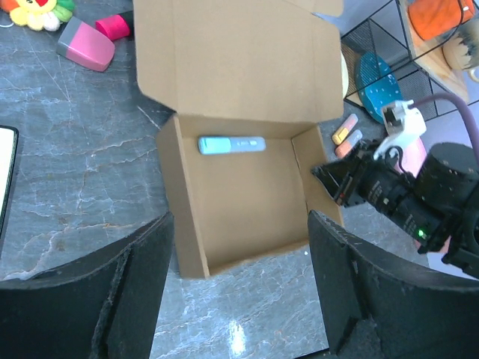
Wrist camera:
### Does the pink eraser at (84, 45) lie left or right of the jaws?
Confirmed: left.

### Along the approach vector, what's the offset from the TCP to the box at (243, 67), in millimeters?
The box at (243, 67) is 263 mm ahead.

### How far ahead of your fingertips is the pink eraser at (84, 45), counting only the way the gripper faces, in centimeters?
Around 24.2 cm to go.

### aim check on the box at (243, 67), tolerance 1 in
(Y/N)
N

